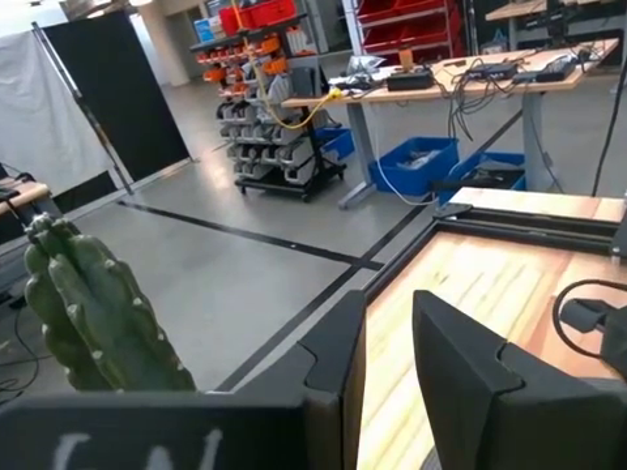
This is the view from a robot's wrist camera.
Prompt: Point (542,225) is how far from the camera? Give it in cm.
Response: 71.8

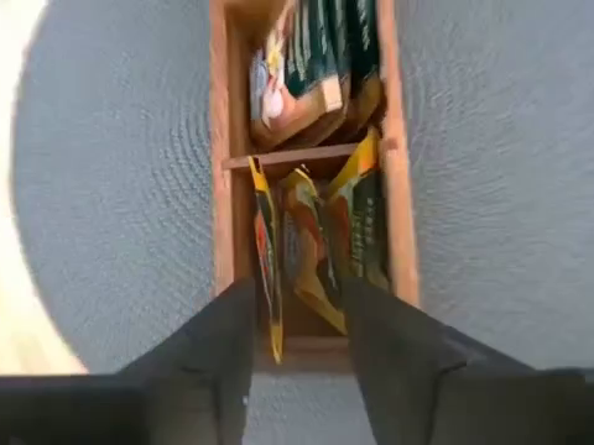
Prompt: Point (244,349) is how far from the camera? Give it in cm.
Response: 7.9

